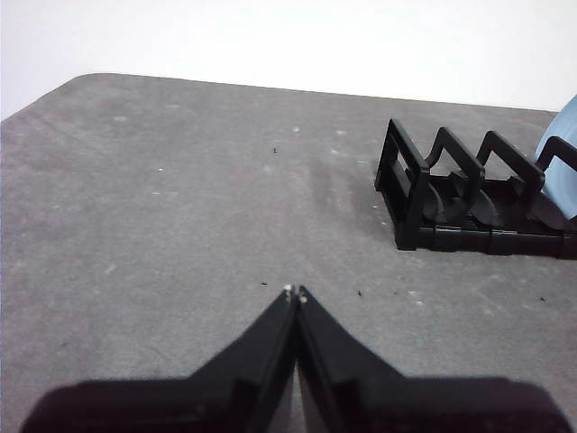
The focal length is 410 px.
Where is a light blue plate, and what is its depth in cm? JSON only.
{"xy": [560, 187], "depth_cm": 41.3}
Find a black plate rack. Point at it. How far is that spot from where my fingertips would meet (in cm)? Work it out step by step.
Where the fingertips would meet: pixel (295, 299), depth ≈ 13.3 cm
Black plate rack: pixel (462, 209), depth ≈ 36.6 cm
Forward = object depth − fingertip depth = 36.6 − 13.3 = 23.3 cm
Right of the fingertips ≈ 14.9 cm
Down from the fingertips ≈ -3.4 cm
Total distance = √(forward² + right² + down²) = √(23.3² + 14.9² + (-3.4)²) = 27.9 cm
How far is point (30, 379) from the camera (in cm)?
22.7
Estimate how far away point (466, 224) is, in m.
0.377
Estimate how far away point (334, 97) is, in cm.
73.3
